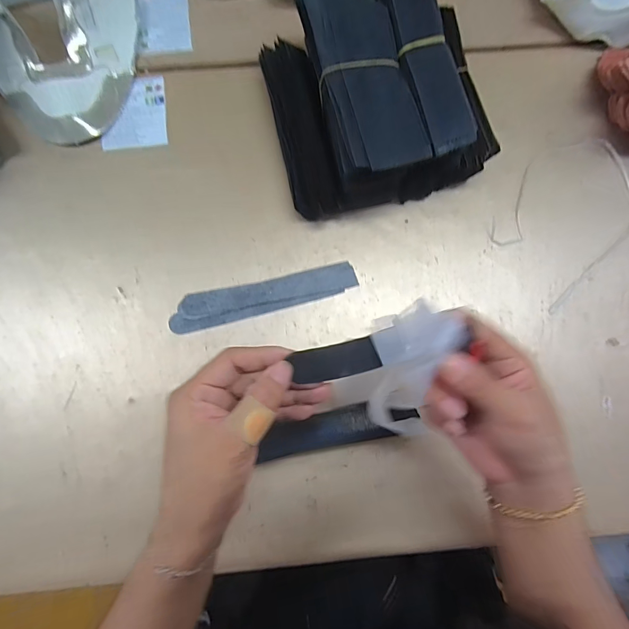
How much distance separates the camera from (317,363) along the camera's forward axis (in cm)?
24.9

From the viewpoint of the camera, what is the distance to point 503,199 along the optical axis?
415mm

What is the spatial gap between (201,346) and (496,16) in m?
0.505

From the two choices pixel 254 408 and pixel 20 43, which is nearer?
pixel 254 408

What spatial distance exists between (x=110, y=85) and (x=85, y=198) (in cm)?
13.2

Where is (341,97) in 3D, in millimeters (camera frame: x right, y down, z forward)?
(24, -193, 344)

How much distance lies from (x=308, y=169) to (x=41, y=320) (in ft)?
1.009

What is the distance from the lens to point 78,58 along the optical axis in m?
0.417

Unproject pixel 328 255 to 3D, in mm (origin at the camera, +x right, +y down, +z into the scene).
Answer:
(15, -62, 405)

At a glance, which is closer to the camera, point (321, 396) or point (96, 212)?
point (321, 396)

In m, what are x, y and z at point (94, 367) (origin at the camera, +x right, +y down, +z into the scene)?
(-0.216, 0.052, 0.380)

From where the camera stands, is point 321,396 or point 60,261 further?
point 60,261

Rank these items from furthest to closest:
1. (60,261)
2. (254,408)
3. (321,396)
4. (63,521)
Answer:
(60,261)
(63,521)
(321,396)
(254,408)

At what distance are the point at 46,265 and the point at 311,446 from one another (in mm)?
331

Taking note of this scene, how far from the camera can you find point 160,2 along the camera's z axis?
448mm

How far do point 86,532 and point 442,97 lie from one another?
502 millimetres

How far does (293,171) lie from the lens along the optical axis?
0.388 meters

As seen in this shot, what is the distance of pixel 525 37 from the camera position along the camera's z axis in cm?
45.1

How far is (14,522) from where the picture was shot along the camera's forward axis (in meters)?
0.349

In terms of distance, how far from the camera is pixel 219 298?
39.0 centimetres

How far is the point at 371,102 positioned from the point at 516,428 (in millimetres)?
288

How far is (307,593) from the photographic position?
356mm

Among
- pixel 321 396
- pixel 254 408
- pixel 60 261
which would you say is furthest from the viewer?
pixel 60 261
